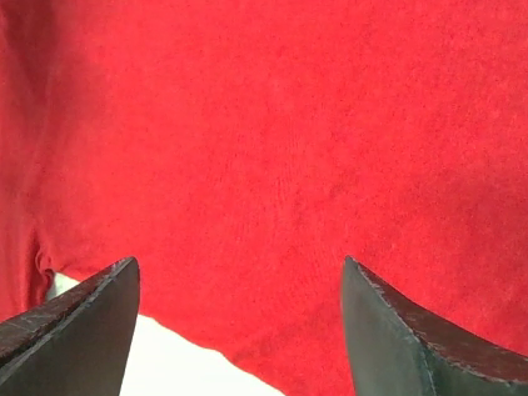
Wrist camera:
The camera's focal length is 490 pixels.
Is the fingertip distance to the red cloth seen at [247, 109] shorter than 10 cm?
(A) No (B) Yes

(A)

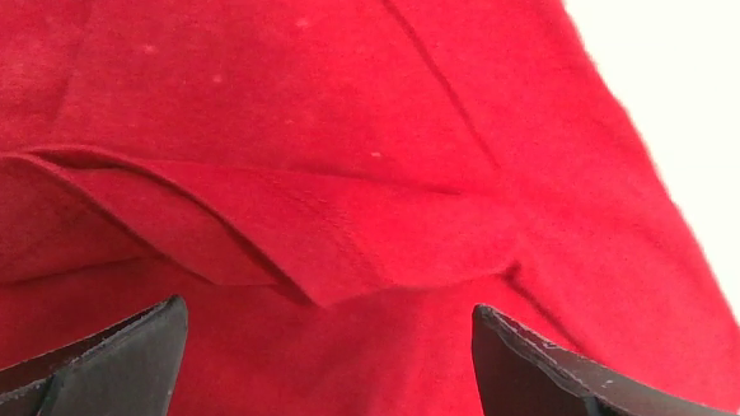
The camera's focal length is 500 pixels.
Is the fingertip distance to the red cloth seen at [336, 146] shorter than 10 cm?
(A) Yes (B) No

(A)

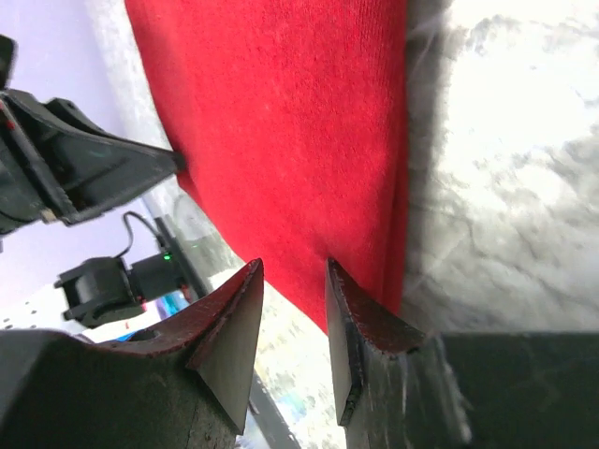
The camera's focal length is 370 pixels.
Is the fingertip distance to the red cloth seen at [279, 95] shorter than 4 cm?
(A) Yes (B) No

(B)

